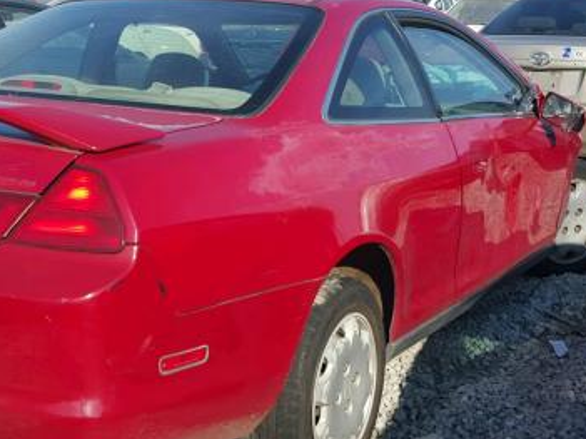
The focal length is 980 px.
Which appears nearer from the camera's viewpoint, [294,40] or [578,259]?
[294,40]

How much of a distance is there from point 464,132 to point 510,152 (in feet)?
1.41

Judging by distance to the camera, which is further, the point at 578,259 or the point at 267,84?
the point at 578,259

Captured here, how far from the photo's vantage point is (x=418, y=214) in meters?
3.30

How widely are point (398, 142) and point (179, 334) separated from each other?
4.19ft

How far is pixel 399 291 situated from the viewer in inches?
129

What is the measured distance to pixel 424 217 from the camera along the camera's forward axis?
335cm

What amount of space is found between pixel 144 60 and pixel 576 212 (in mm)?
3024

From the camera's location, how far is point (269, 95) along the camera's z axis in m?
2.89

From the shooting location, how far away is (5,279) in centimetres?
216

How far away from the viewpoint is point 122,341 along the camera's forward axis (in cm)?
217

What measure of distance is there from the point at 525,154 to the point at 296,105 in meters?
1.71

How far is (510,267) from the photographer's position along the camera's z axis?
4309 mm

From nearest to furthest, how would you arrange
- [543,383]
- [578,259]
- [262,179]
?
[262,179] → [543,383] → [578,259]

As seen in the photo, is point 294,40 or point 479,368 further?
point 479,368

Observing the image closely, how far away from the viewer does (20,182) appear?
2245 mm

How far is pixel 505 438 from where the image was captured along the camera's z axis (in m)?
3.48

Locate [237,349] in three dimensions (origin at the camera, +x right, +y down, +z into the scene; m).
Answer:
(-0.14, 0.33, 2.47)

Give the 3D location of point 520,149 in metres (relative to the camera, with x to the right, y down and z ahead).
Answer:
(0.96, -0.30, 4.24)

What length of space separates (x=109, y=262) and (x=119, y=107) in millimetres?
824

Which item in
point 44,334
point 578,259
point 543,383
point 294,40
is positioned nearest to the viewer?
point 44,334

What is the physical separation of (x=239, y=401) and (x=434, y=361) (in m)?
1.83

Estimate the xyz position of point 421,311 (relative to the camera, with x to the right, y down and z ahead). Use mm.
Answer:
(446, 319, 3500)
